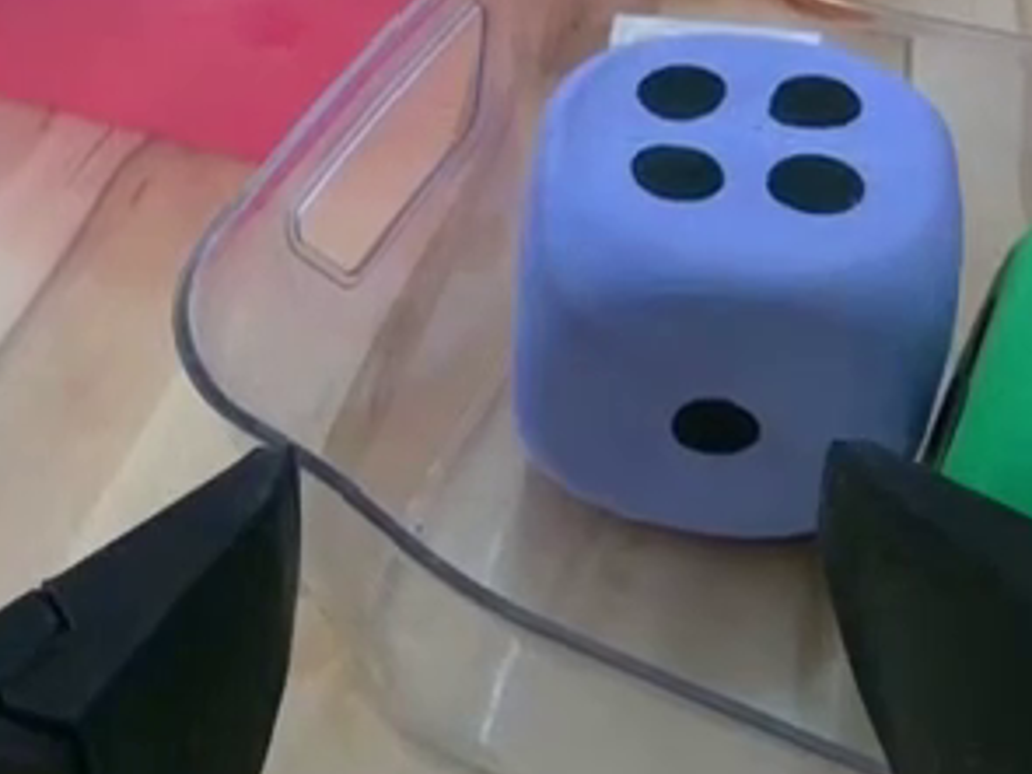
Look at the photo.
Along the camera's viewing axis, the purple die is 19.5 centimeters out.
A grasp on the purple die requires a jaw opening of about 7.7 centimeters.
